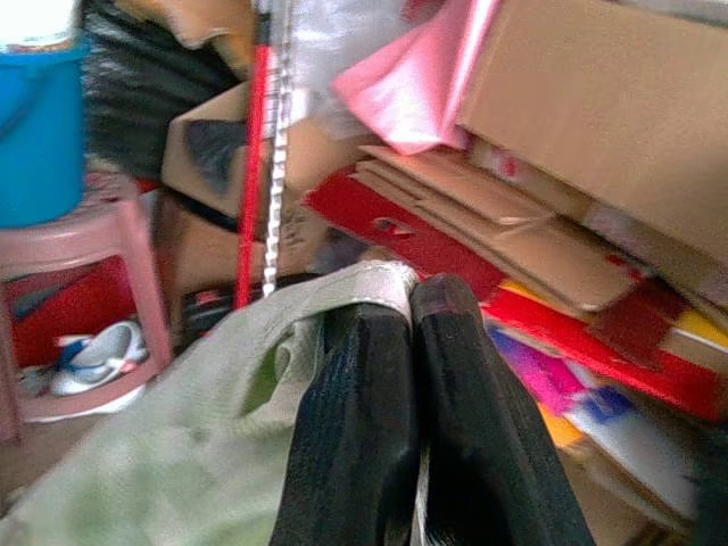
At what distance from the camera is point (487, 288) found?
47.9cm

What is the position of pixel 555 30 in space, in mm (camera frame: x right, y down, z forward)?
(209, -260, 504)

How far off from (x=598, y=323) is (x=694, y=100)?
0.734ft

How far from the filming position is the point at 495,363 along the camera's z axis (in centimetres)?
6.8

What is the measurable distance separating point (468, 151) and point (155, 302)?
636mm

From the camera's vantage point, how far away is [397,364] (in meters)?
0.065

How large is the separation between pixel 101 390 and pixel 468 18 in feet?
2.816

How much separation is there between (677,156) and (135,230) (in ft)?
2.590

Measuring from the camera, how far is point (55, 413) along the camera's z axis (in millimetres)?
838

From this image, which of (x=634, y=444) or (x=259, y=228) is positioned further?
(x=259, y=228)

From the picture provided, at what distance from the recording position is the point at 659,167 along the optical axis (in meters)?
0.453

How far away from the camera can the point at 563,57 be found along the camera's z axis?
0.502 metres

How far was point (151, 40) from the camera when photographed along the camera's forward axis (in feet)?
2.648

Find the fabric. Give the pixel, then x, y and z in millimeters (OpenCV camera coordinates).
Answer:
[171,443], at (-46, 42, 109)

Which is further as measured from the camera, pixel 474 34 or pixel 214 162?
pixel 214 162

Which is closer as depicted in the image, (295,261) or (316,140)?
(316,140)

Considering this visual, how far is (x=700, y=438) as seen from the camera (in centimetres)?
41.4

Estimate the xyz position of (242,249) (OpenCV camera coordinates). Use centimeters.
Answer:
(-19.7, -2.8, 74.0)
